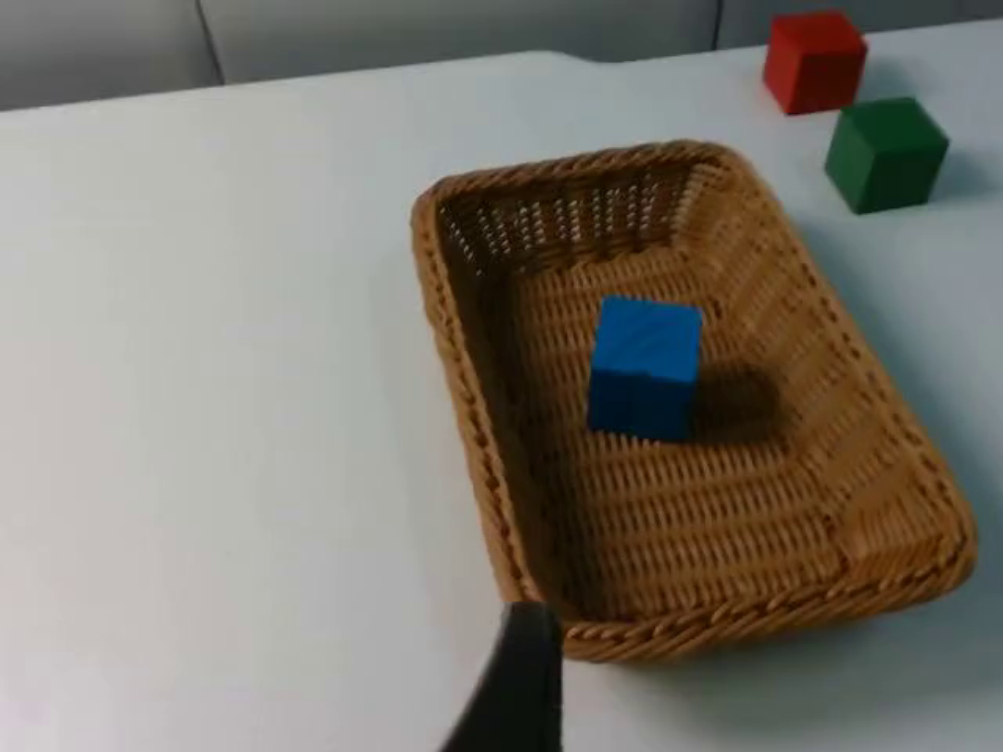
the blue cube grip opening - 5.0 centimetres.
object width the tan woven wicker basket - 19.7 centimetres.
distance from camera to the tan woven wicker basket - 47.0 centimetres.
